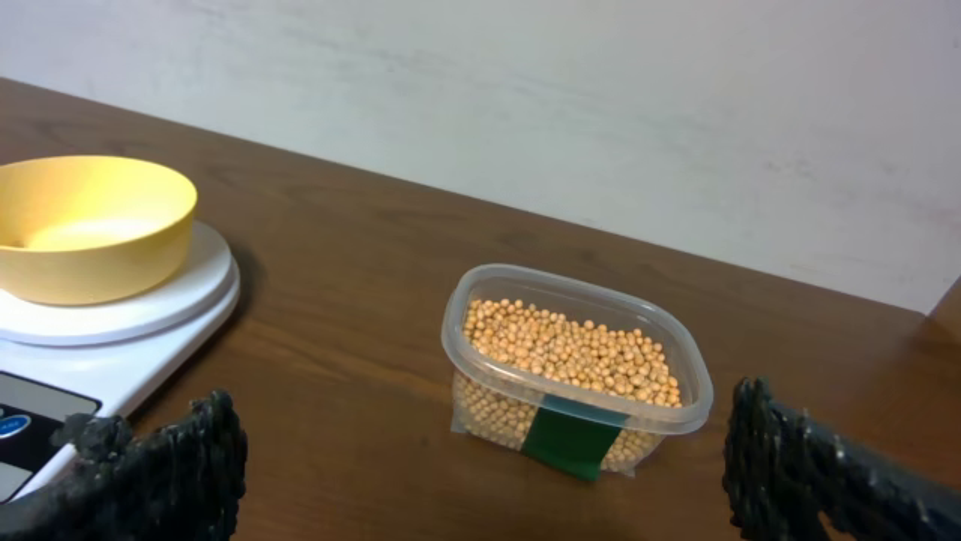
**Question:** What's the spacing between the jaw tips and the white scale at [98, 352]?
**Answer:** roughly 27.7 centimetres

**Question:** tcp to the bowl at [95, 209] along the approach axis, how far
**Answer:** 23.9 centimetres more.

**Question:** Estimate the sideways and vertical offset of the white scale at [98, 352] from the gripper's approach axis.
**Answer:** Move the gripper 21.4 centimetres left and 8.5 centimetres down.

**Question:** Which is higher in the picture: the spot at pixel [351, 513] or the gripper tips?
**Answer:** The gripper tips are higher in the picture.

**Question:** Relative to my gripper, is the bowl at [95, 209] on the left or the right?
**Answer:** That's left.

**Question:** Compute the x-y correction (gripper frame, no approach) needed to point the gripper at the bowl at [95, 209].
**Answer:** To center the bowl at [95, 209] on the tool axis, the gripper moves 25.9 centimetres left and 2.8 centimetres down.

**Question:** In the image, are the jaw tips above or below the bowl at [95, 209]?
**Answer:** The jaw tips appear below the bowl at [95, 209] in the image.

